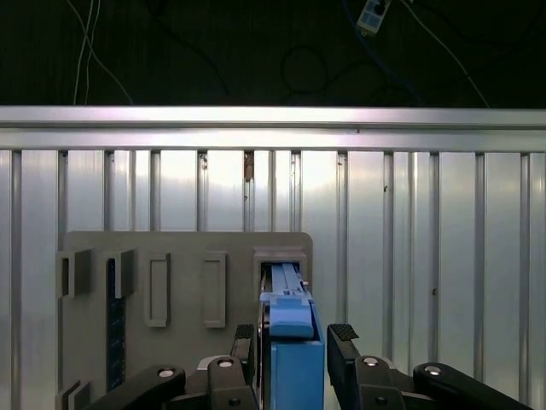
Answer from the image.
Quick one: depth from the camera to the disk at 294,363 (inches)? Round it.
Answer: ~5 in.
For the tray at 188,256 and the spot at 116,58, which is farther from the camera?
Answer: The spot at 116,58.
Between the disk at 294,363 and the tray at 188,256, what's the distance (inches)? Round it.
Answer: ~7 in.
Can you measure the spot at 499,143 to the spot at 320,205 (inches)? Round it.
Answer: ~6 in.
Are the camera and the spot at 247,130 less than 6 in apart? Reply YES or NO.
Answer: NO.
